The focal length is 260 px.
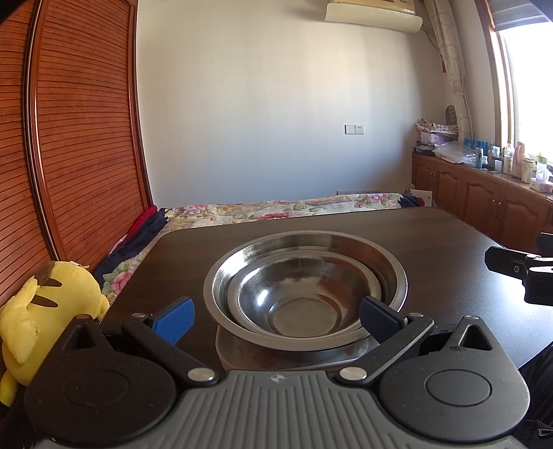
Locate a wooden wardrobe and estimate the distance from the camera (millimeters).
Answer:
(69,138), 640 millimeters

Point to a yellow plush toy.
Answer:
(45, 311)

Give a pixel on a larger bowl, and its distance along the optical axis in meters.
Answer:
(391,266), 0.219 meters

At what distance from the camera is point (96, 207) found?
84.6cm

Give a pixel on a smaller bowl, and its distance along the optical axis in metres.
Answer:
[297,304], 0.251 metres

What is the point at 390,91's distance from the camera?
1881mm

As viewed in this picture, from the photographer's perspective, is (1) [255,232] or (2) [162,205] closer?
(1) [255,232]

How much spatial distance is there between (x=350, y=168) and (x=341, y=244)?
2093mm

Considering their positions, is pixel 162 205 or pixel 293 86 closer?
pixel 293 86

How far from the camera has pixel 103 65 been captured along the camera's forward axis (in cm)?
74.3

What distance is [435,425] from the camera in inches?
1.45

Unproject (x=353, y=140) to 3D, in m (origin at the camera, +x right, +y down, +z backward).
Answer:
(0.653, -0.884, -2.076)

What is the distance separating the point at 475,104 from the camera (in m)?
1.42

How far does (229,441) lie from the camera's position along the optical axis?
3.9cm

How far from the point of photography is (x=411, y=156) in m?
2.12

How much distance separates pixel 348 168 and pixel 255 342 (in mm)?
2244

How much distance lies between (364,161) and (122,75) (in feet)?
6.54

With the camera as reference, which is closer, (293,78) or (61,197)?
(61,197)

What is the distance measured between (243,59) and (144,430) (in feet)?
7.76

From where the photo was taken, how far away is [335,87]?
6.196ft

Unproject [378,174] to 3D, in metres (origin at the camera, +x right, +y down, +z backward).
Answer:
(0.915, -0.609, -2.198)

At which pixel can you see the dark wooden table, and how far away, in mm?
(449, 249), 383 mm
